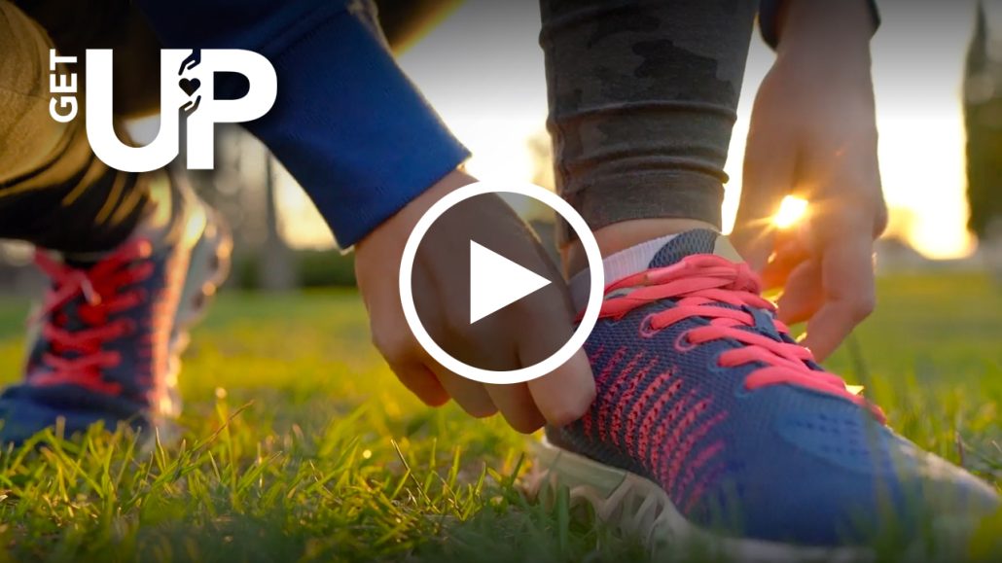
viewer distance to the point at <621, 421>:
21.8 in
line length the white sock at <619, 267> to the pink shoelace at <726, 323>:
2.3 in
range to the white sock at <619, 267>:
22.7 in
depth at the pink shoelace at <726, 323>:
21.4 in
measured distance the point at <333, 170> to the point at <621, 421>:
6.3 in
